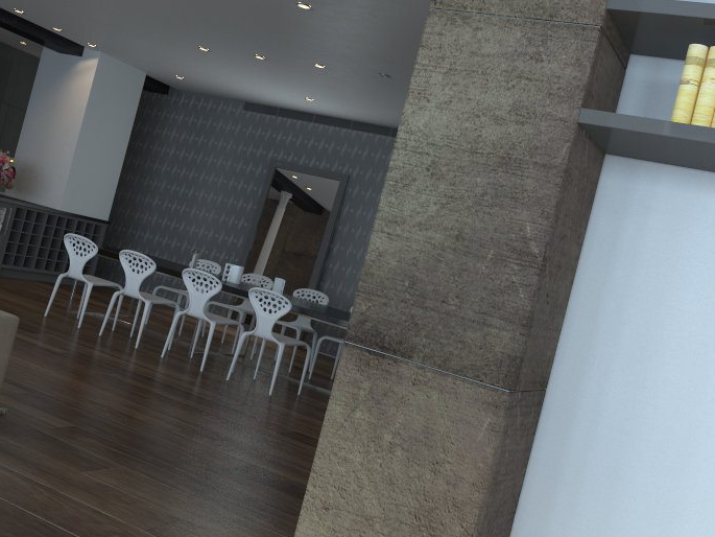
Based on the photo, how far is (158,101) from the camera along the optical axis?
13287mm

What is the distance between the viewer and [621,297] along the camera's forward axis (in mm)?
2780

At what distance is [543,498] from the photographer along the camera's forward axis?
9.24 ft

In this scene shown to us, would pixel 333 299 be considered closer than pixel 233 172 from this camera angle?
Yes

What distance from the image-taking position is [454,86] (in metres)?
2.63

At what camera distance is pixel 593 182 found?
279 centimetres

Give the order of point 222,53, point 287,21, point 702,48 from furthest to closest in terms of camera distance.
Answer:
point 222,53
point 287,21
point 702,48

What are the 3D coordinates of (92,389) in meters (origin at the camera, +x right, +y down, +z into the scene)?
(-1.73, 0.79, 6.04)

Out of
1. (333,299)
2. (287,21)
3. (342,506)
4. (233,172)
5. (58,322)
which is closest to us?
(342,506)

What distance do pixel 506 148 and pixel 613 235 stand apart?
497 millimetres

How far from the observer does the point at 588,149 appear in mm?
2641

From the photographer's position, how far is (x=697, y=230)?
8.88 feet

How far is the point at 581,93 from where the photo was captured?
8.13ft

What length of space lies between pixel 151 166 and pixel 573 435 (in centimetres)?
1120

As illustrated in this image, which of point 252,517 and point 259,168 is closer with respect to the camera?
point 252,517

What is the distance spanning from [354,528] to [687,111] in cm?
144

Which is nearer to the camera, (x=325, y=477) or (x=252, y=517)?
(x=325, y=477)

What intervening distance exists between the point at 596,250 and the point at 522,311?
47 cm

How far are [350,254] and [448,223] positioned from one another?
9.14 metres

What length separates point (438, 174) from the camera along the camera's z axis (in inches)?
103

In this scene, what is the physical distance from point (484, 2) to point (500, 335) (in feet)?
3.10

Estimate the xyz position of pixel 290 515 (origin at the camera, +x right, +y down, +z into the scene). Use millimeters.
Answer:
(-316, 1162, 4404)

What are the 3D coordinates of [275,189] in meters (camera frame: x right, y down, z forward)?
(-1.10, -1.05, 12.24)
